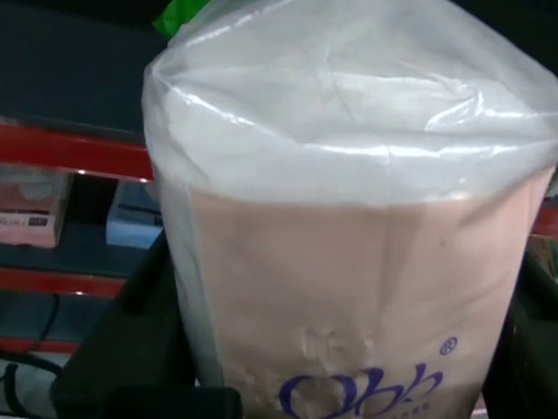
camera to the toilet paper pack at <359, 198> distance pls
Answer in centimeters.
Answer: 6.2
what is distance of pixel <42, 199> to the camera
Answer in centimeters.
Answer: 73.6
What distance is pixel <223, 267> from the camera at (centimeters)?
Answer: 7.0
